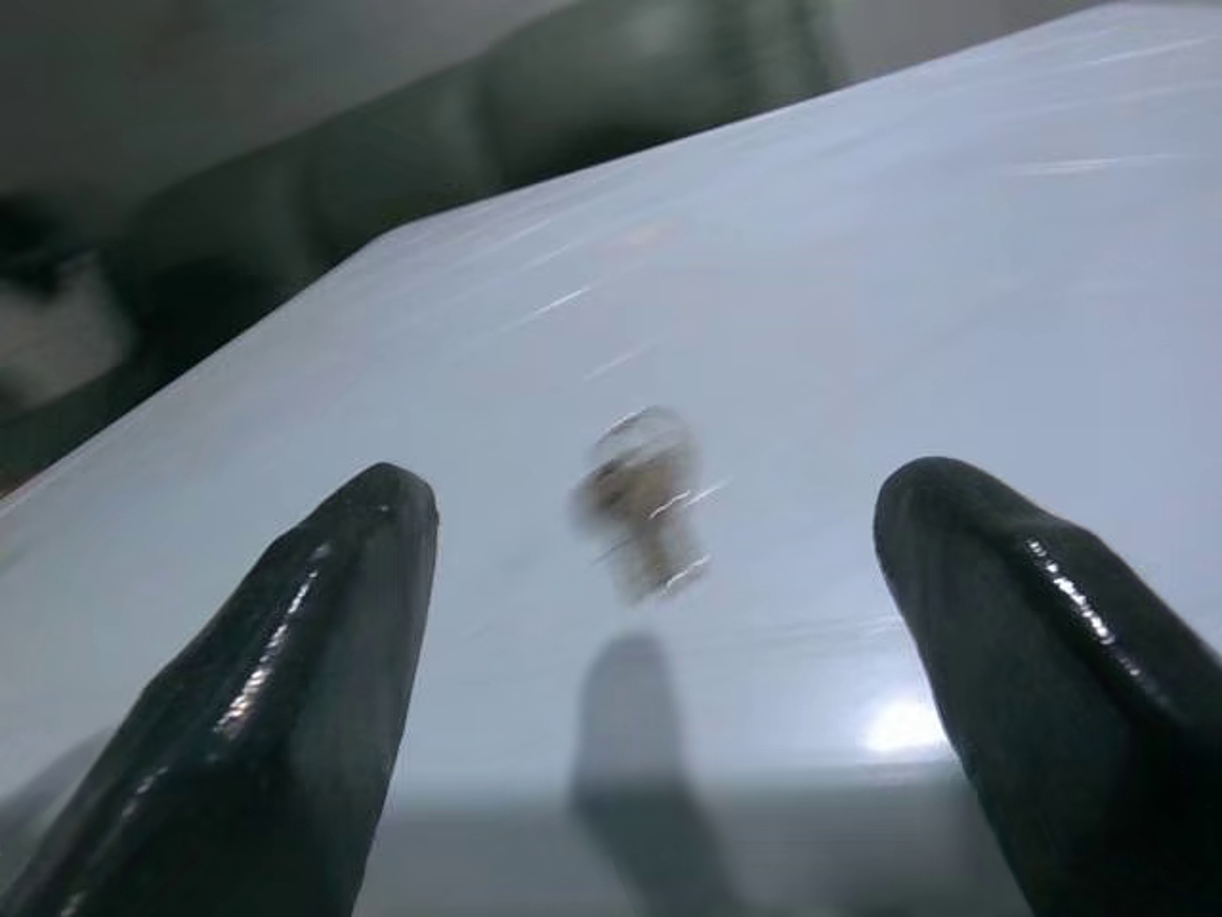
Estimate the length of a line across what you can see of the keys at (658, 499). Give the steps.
Physical size ≈ 3.0 cm
Edges: (596, 537), (696, 476)
Size in pixels = √((696 − 596)² + (537 − 476)²) = 117 px
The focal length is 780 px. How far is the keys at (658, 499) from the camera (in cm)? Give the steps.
Depth = focal length × physical size ÷ size in pixels = 780 × 3.0 ÷ 117 = 20.0 cm
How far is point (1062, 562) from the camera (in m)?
0.07
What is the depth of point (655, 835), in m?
0.12
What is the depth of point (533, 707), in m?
0.15
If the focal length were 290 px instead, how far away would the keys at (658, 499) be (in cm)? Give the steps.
Depth = focal length × physical size ÷ size in pixels = 290 × 3.0 ÷ 117 = 7.4 cm
